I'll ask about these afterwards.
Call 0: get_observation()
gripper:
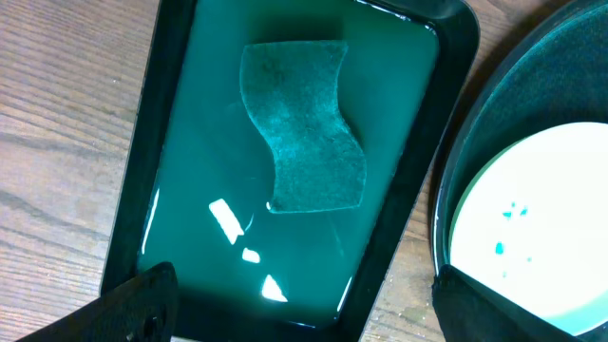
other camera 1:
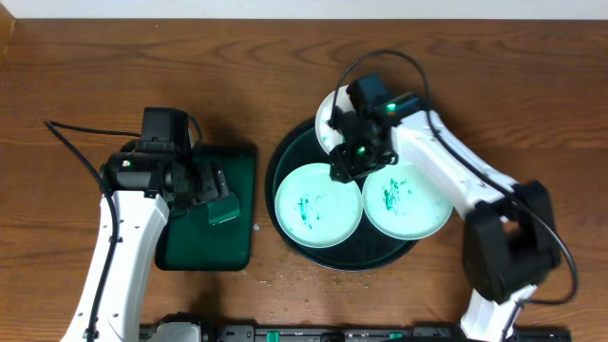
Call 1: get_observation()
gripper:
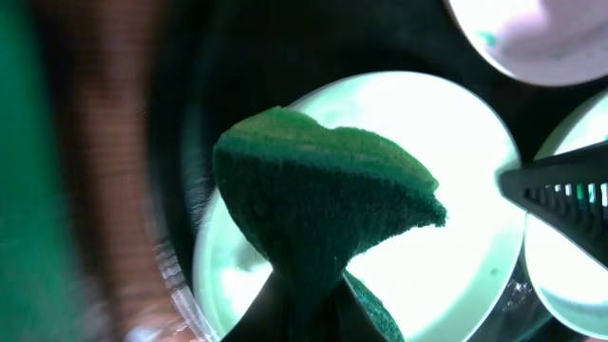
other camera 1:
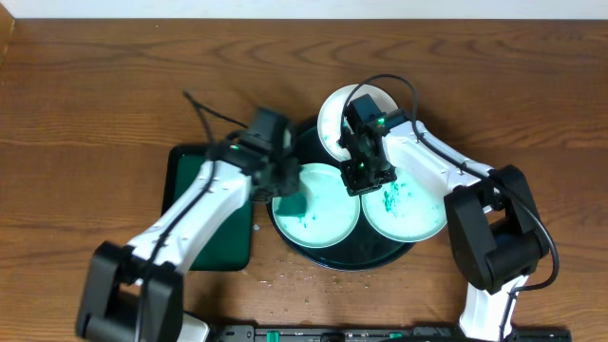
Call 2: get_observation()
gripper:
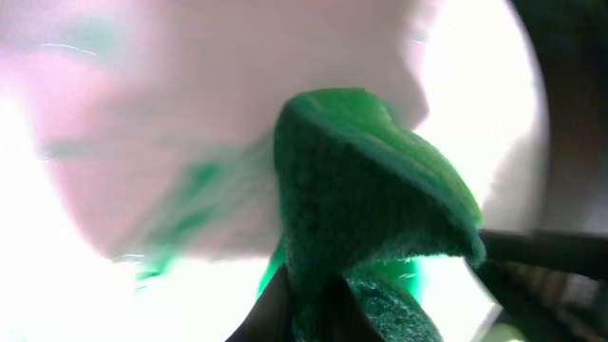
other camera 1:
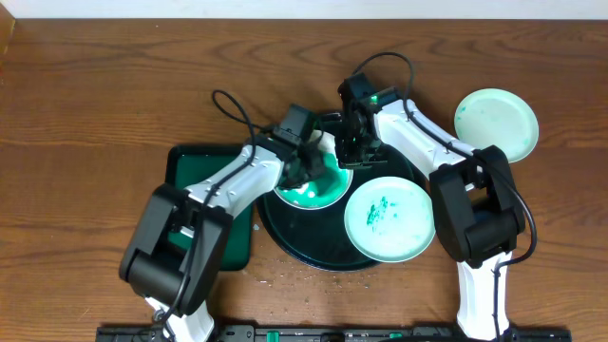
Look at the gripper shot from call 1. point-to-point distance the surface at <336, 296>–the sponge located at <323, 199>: 0.02 metres.
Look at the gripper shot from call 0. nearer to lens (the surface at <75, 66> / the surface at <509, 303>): The surface at <509, 303>.
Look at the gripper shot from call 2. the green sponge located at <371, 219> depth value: 0.09 metres.
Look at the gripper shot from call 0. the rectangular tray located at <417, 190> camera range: 0.22 metres.
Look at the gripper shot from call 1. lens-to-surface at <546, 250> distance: 0.22 metres.
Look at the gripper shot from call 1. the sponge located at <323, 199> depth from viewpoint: 0.07 metres.
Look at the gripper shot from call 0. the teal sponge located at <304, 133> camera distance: 0.21 metres.
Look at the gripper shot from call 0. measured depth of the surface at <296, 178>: 0.22 metres.
